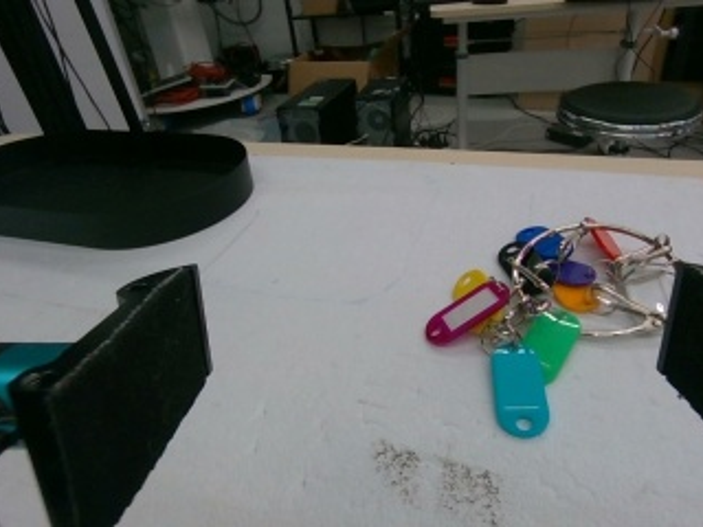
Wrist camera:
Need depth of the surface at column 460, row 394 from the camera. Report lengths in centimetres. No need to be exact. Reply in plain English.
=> Close to 21 centimetres.
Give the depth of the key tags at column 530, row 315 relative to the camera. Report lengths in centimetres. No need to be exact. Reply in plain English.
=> I'd say 23 centimetres.
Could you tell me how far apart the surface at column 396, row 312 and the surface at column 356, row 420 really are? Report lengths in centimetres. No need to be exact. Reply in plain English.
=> Roughly 7 centimetres.
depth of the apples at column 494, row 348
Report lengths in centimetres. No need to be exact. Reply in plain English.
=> I can't spot any apples.
